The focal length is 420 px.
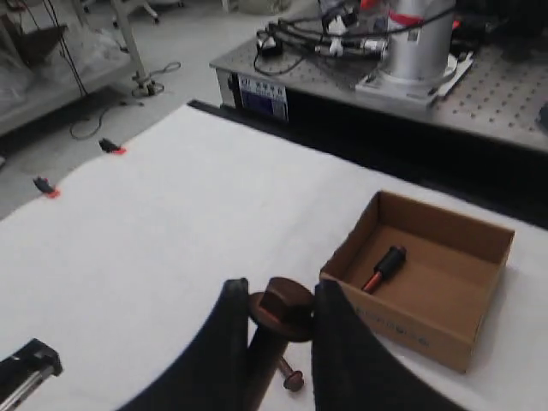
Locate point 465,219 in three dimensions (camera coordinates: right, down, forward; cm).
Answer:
(20.9, 3.7, 46.7)

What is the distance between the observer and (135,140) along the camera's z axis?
782mm

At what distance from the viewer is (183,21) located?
3.831 m

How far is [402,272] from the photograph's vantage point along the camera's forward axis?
1.572 ft

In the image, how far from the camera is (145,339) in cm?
45.7

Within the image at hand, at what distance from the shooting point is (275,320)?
4.07 inches

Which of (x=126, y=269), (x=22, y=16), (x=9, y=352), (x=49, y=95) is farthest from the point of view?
(x=22, y=16)

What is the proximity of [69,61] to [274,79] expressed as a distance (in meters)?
2.180

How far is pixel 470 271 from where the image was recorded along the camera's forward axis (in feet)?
1.540

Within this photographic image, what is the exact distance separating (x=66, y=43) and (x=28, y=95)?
43.6 cm

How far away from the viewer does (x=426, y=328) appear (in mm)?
376

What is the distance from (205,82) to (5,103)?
1.149m

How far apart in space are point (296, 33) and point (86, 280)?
61.1 cm

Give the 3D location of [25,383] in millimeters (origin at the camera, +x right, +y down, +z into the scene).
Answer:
(-122, 95, 203)

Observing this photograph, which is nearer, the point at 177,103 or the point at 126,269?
the point at 126,269

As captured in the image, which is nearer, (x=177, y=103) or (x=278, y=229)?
(x=278, y=229)

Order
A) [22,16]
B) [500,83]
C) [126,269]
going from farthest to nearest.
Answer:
[22,16], [500,83], [126,269]

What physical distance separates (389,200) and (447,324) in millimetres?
156

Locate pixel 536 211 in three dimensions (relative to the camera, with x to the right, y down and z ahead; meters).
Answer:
(0.329, 0.031, 0.536)

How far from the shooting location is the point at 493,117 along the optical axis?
59.4 centimetres

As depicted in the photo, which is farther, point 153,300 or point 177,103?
point 177,103

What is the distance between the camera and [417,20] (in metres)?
0.616

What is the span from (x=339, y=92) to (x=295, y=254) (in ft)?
1.041
